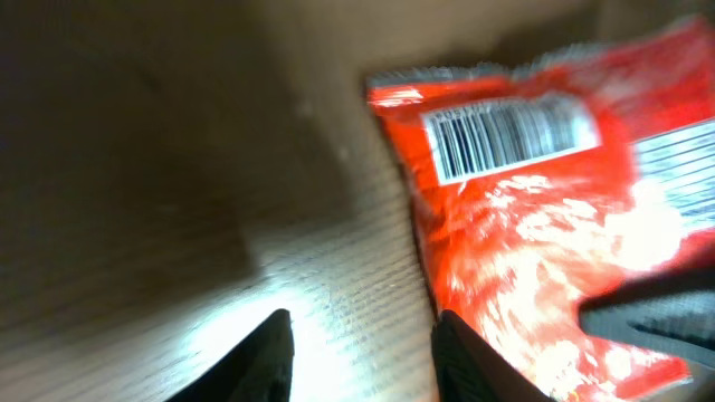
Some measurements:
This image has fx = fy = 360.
Seen from the camera, point (343, 155) lies at a depth of eleven centimetres.
Taking point (569, 292) as the reference, point (412, 345) is farther away by two centimetres.
The camera sees point (602, 237) at a depth of eleven centimetres.
